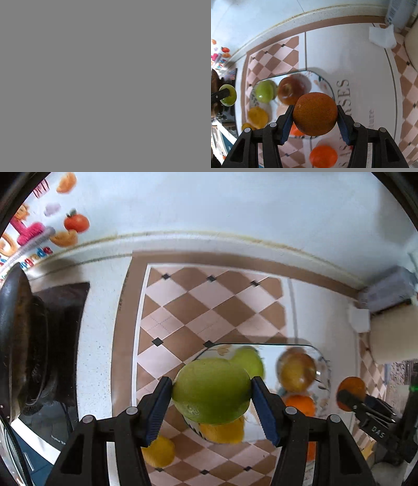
### What's the distance to the plate @ (327, 85) from the camera position?
19 cm.

### Tell me if the spot at (260, 111) is farther away than the spot at (384, 101). (Y/N)
Y.

### Between the spot at (266, 69) and the white tissue @ (382, 37), what's closest to the camera?
The white tissue @ (382, 37).

### From this vantage point, how far off is the spot at (387, 113)?
16 cm.

### Which of the spot at (317, 101) and the spot at (330, 95) is the camera farther from?
The spot at (330, 95).

### How far does the spot at (327, 71) lie from the point of view of this shot?
22 cm.

### Next, the distance between the plate @ (327, 85) and the white tissue @ (382, 37).
21 cm.

